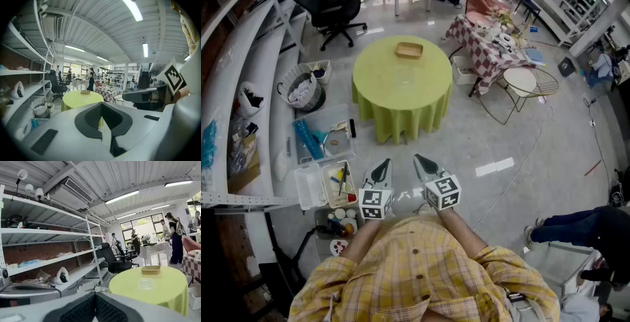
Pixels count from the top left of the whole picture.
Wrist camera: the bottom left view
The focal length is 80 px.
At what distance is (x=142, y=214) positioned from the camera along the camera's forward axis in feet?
18.895

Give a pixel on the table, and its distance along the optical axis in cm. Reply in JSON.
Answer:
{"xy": [164, 294], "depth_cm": 36.0}

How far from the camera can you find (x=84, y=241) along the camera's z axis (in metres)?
3.209

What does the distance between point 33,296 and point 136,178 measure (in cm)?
352.8

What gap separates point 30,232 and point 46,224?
1056 mm

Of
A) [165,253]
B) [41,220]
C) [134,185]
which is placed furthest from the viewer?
[134,185]

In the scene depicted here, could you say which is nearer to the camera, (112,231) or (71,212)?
(71,212)

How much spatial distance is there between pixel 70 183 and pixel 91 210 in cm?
243.4

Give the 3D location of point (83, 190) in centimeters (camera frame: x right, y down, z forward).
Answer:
(-46.6, -147.8, 226.8)

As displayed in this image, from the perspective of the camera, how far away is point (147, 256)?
6.771 ft

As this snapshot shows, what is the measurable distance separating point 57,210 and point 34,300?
1.592 meters

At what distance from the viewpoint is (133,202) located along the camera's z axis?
4.444 meters

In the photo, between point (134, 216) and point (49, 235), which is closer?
point (49, 235)

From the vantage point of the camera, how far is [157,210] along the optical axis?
5.426 m

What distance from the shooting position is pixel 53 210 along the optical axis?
50.45 inches

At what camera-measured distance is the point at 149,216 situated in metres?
5.634

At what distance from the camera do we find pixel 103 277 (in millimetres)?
2713

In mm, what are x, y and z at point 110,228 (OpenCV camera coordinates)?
(789, -1005, 6506)
